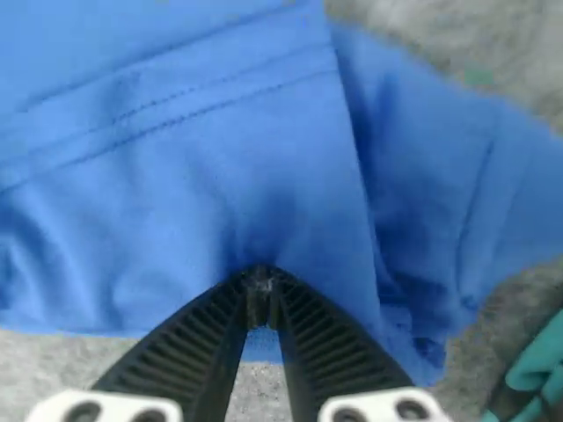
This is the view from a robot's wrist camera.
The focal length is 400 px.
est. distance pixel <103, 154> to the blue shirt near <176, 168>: 21 mm
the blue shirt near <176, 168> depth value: 113 mm
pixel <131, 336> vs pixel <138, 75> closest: pixel <138, 75>
